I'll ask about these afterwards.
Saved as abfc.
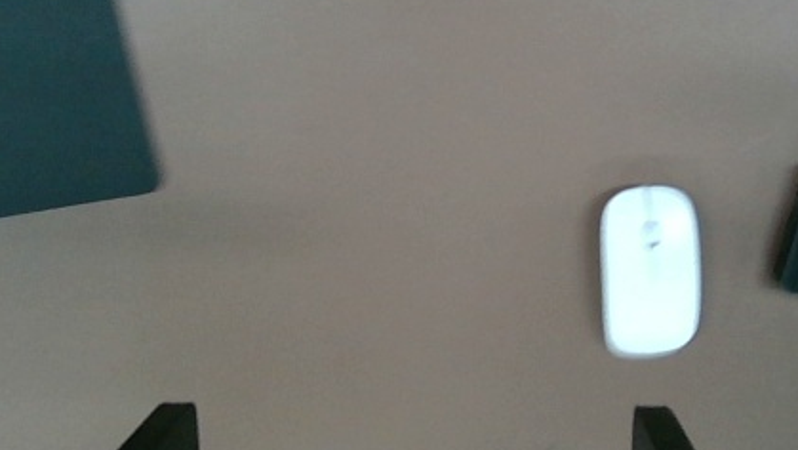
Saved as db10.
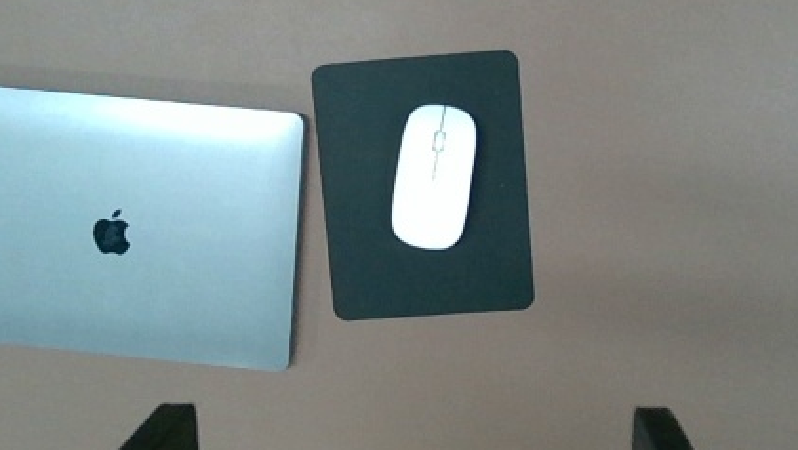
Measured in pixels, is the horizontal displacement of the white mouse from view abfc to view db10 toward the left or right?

left

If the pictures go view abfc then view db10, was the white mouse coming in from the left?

no

